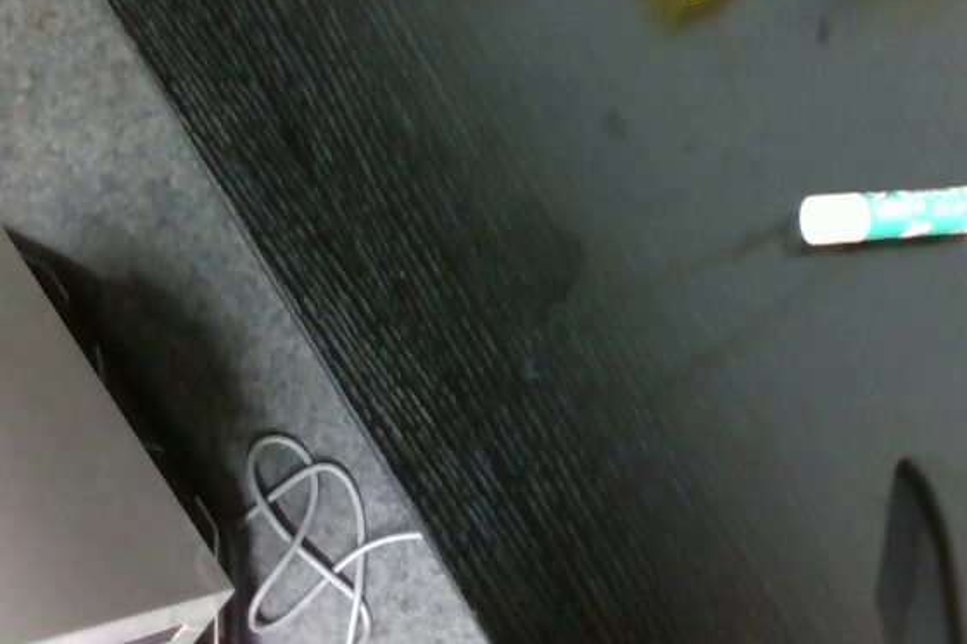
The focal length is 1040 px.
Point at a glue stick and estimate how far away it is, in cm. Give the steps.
Location: (898, 214)
Edges: (896, 190), (900, 238)
Size in pixels = √((900 - 896)² + (238 - 190)²) = 48 px
Real size ≈ 2.1 cm
Depth = focal length × real size / size in pixels = 1040 × 2.1 / 48 = 45.5 cm
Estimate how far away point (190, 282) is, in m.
1.01
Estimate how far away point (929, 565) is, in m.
0.10
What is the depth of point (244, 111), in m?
0.40
